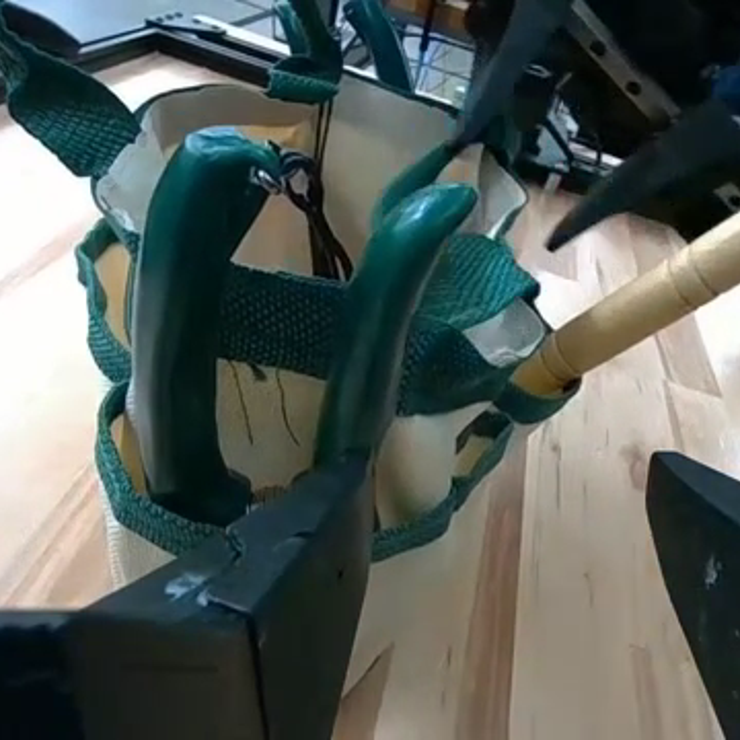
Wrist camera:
**Question:** Say the move that gets the fingers lined up with the bag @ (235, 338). Round it.
**Answer:** I'd say 0.05 m left and 0.02 m up.

**Question:** Determine the axial distance between the fingertips and the bag. Round it.
**Answer:** About 0.02 m along the axis.

